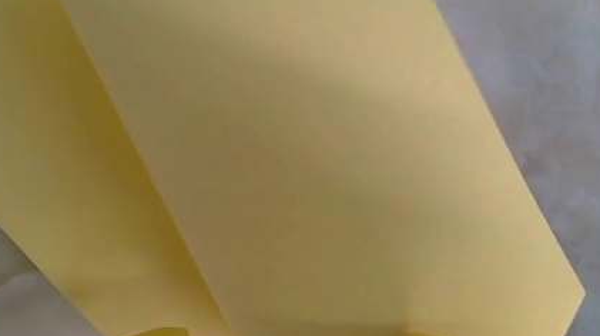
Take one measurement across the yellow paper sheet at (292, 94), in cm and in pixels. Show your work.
True span ≈ 5.3 cm
Edge pixels: (150, 168), (440, 18)
Span in the image = √((440 − 150)² + (168 − 18)²) = 326 px
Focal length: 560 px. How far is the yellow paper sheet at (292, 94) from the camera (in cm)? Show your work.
Distance from the camera = focal length × true span ÷ span in the image = 560 × 5.3 ÷ 326 = 9.1 cm
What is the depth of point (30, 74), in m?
0.099
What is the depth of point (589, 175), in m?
0.216
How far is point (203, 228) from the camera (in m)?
0.089
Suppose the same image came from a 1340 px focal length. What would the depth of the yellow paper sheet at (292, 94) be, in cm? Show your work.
Distance from the camera = focal length × true span ÷ span in the image = 1340 × 5.3 ÷ 326 = 21.8 cm
